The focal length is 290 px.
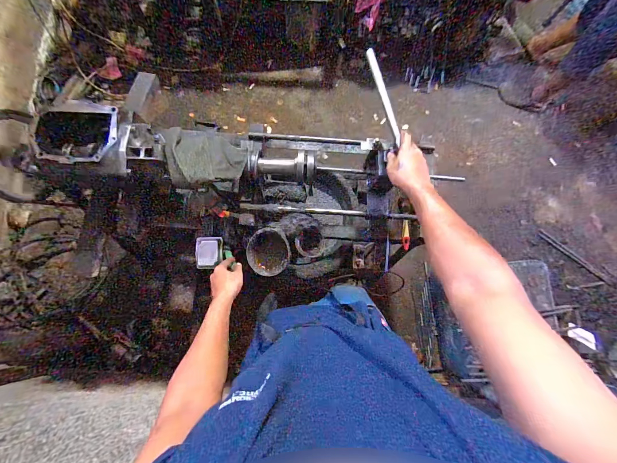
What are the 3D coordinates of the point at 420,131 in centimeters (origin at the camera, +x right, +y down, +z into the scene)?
(64.6, -57.7, 166.8)

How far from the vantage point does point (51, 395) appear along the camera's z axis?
43.59 inches

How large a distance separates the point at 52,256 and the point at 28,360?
45.9 cm

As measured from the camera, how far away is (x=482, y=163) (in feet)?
5.192

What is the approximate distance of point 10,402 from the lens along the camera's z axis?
1.028m

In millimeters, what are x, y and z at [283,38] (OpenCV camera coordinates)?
(-128, -1004, 1506)

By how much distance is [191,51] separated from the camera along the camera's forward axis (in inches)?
59.71

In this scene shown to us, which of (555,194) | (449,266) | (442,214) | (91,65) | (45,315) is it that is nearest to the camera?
(449,266)

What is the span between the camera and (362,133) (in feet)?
5.264

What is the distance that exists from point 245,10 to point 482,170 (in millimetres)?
1467

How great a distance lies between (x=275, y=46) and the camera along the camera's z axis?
4.997ft

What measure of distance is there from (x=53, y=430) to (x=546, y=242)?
224.2 cm

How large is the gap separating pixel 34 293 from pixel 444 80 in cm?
235.0

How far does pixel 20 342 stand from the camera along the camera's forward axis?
4.137 ft

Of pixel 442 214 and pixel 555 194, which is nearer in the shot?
pixel 442 214

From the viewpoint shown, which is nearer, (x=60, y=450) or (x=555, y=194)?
(x=60, y=450)

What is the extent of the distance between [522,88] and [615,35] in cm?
38.9

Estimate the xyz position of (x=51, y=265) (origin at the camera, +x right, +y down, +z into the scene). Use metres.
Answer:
(-1.222, 0.163, 1.375)

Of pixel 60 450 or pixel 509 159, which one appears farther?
pixel 509 159

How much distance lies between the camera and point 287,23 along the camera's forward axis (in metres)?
1.455

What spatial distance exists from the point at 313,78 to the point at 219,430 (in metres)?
1.674

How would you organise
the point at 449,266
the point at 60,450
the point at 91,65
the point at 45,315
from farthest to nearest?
the point at 91,65
the point at 45,315
the point at 60,450
the point at 449,266

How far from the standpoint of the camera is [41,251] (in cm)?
134.9
